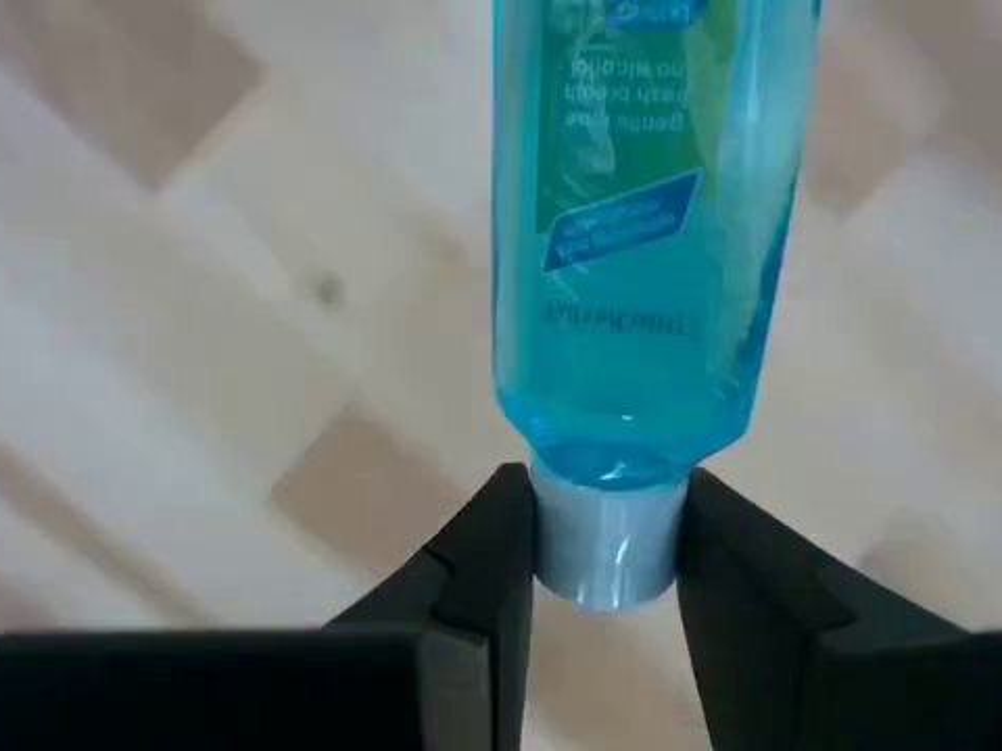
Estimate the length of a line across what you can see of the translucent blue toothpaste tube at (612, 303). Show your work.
Physical size ≈ 3.3 cm
Opposite edges: (494, 302), (771, 305)
Size in the image = √((771 − 494)² + (305 − 302)²) = 277 px
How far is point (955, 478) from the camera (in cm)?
21.2
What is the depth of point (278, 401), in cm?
18.4
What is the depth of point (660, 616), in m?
0.205
